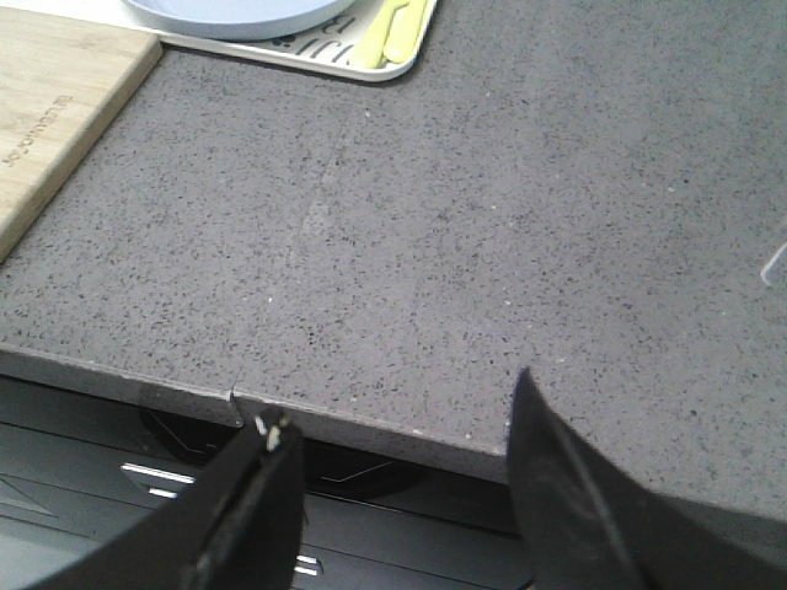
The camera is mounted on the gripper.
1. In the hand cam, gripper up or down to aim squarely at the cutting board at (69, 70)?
Up.
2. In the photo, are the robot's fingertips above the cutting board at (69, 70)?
No.
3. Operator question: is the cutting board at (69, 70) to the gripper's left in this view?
Yes.
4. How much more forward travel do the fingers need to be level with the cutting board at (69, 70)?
357 mm.
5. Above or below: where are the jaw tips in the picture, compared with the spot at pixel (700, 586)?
Above.
